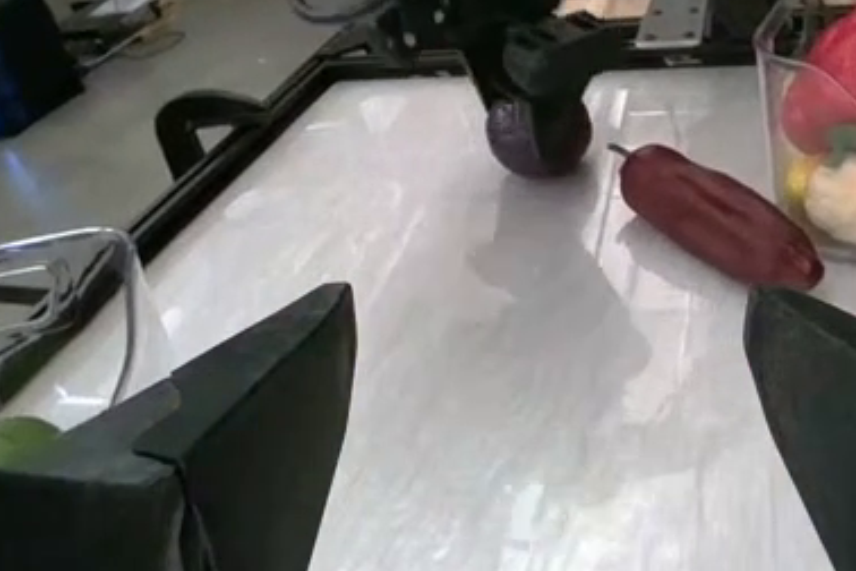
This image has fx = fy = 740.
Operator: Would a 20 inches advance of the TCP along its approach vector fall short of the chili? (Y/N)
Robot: N.
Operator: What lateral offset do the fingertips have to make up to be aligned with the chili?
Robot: For the chili: 4.2 inches to the right.
